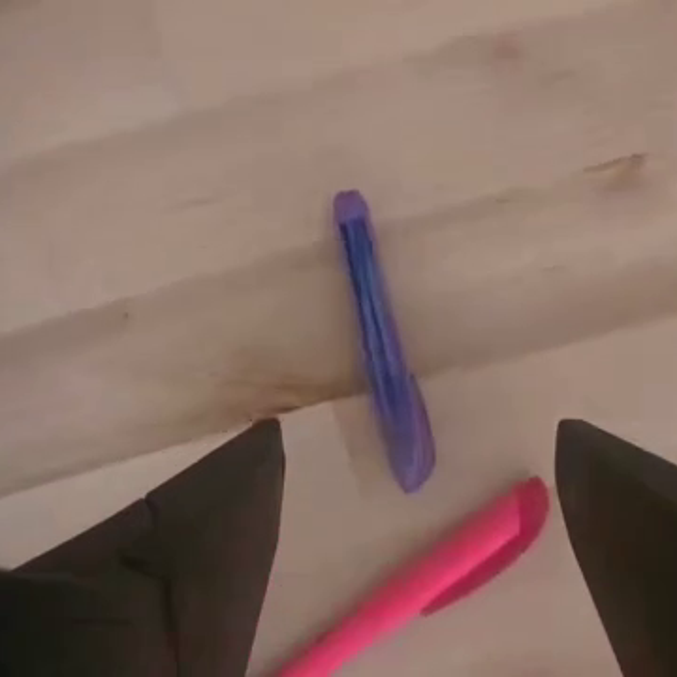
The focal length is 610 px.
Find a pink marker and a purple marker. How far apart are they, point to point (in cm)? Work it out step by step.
Pink marker: pixel (495, 536), depth ≈ 18.0 cm
Purple marker: pixel (399, 405), depth ≈ 18.1 cm
Offset in the image plane ≈ 4.8 cm
Depth offset = 18.1 − 18.0 = 0.1 cm
Distance = √(offset in the image plane² + depth offset²) = √(4.8² + 0.1²) = 4.8 cm
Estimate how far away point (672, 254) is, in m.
0.189
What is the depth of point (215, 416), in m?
0.179
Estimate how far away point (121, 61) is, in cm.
17.1
